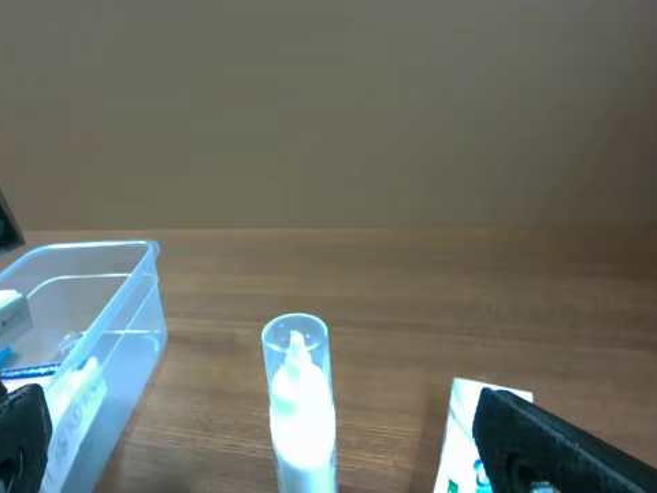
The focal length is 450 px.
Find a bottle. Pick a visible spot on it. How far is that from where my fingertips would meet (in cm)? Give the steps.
Where the fingertips would meet: at (272, 408), depth ≈ 9.5 cm
Bottle: at (294, 429), depth ≈ 19.5 cm
Ahead = object depth − fingertip depth = 19.5 − 9.5 = 10.0 cm
Right of the fingertips ≈ 1.0 cm
Down from the fingertips ≈ 4.6 cm
Straight-line distance = √(ahead² + right² + down²) = √(10.0² + 1.0² + 4.6²) = 11.1 cm
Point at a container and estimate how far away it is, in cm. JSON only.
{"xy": [91, 343], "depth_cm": 28.7}
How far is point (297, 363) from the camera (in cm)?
19.0
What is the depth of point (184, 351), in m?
0.409
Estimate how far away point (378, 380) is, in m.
0.348
